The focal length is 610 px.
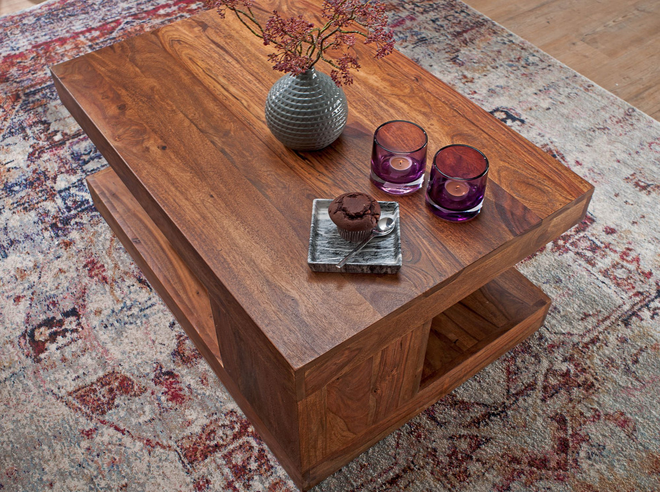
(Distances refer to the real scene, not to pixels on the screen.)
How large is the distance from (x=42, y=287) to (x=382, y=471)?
0.95m

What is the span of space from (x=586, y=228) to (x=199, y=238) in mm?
1107

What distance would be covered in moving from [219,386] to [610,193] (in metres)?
1.21

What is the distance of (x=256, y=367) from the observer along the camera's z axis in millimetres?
1104

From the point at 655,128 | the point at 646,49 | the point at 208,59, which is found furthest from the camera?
the point at 646,49

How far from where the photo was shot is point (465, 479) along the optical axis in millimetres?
1199

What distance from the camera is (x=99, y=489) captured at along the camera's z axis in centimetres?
119

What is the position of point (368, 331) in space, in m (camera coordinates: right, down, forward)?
(0.06, 0.13, 0.93)

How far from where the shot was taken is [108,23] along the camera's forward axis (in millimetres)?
2393

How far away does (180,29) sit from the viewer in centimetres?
154

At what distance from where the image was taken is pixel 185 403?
52.0 inches

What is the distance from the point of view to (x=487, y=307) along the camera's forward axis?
1.38 meters

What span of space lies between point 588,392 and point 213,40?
46.9 inches

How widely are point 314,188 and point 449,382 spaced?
0.51 metres

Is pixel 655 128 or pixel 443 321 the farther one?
pixel 655 128

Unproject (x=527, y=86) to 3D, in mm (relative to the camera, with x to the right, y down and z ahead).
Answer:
(678, -550, 2111)

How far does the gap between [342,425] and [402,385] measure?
137 millimetres

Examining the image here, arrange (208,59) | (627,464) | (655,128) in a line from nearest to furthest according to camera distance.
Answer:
(627,464)
(208,59)
(655,128)

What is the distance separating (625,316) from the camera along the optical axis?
58.1 inches

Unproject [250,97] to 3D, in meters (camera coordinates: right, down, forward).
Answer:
(-0.17, -0.32, 1.34)

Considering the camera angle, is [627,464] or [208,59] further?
[208,59]

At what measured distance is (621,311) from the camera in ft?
4.87

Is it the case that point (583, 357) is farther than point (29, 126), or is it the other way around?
point (29, 126)
